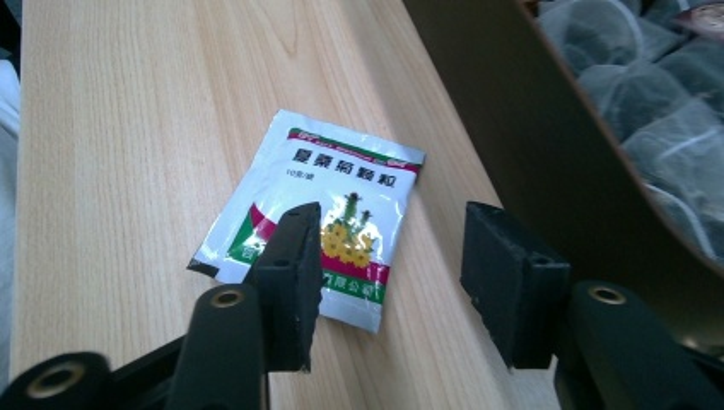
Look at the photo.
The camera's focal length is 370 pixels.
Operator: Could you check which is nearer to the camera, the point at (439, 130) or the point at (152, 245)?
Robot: point at (152, 245)
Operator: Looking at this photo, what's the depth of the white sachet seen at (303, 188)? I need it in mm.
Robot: 151
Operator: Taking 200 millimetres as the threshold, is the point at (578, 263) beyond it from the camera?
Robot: No.
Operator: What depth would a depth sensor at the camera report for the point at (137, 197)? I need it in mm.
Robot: 151
